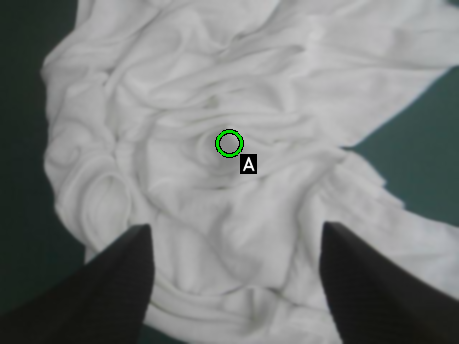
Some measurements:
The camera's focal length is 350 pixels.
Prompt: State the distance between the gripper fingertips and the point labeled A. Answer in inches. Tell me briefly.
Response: 6.4 in, roughly.

